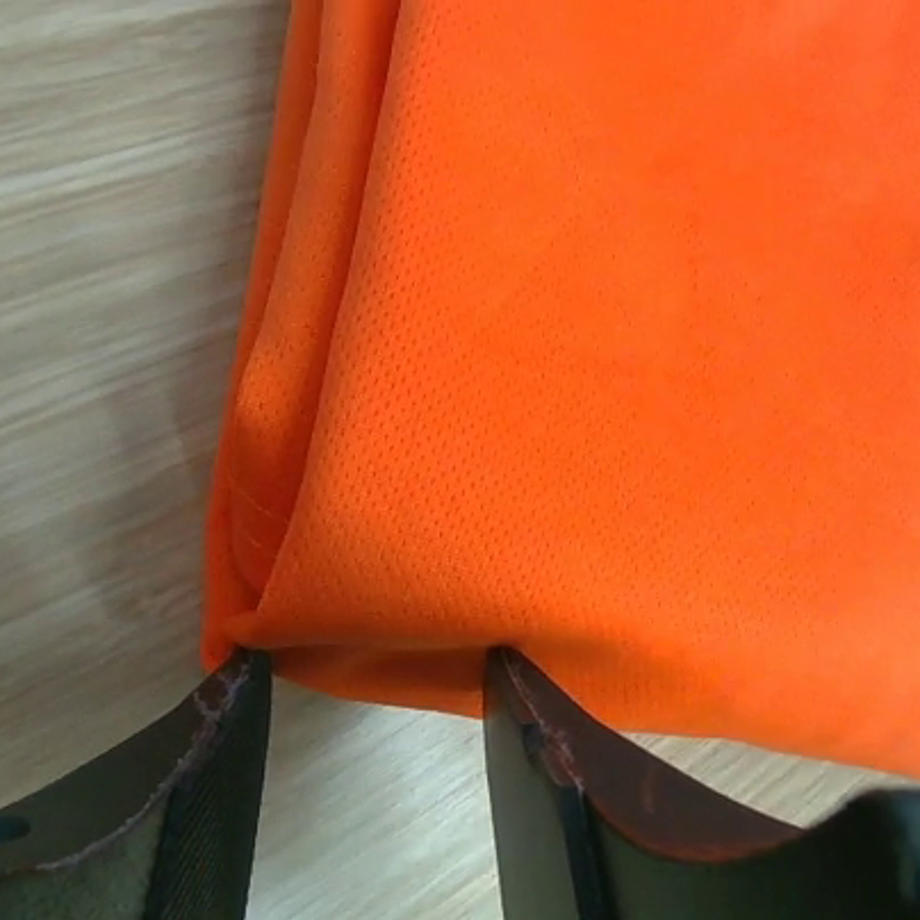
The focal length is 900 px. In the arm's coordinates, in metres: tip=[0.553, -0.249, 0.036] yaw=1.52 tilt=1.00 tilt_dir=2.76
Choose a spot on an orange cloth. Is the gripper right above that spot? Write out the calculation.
Orange cloth: pixel (686, 335)
Spot straight below the gripper: (383, 660)
Gap right in the picture ≈ 0.050 m
Gap up in the picture ≈ 0.056 m
Picture right, in the arm's axes = (cos(yaw), sin(yaw)) = (cos(1.52), sin(1.52)) = (0.051, 0.999)
Picture up, in the arm's axes = (-sin(yaw), cos(yaw)) = (-0.999, 0.051)
Move = gap right × picture right + gap up × picture up = 0.050 × (0.051, 0.999) + 0.056 × (-0.999, 0.051) = (-0.053, 0.053) m
Goal = tip + move = (0.553, -0.249) + (-0.053, 0.053) = (0.500, -0.196) m
Distance to move = √((-0.053)² + 0.053²) = 0.075 m
Lined up (within 0.02 m)? 0.075 ≥ 0.02, so no
